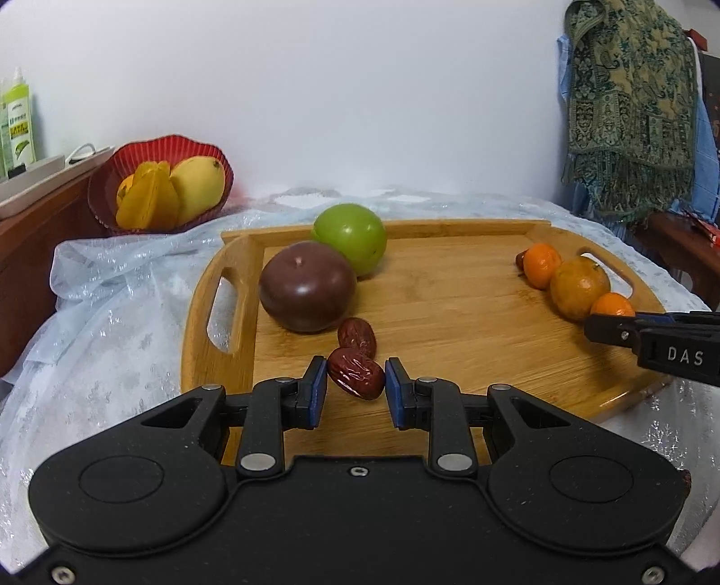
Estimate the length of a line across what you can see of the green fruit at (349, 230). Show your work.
Physical size ≈ 5.9 cm
Endpoints: (324, 210), (382, 258)
Size in the image = √((382 - 324)² + (258 - 210)²) = 75 px
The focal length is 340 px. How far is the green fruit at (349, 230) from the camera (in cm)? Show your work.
Distance = focal length · physical size / size in the image = 340 · 5.9 / 75 = 26.7 cm
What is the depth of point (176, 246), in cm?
30.6
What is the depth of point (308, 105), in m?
0.522
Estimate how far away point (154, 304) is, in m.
0.248
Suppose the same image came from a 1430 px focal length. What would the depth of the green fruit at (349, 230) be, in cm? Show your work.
Distance = focal length · physical size / size in the image = 1430 · 5.9 / 75 = 112.5 cm
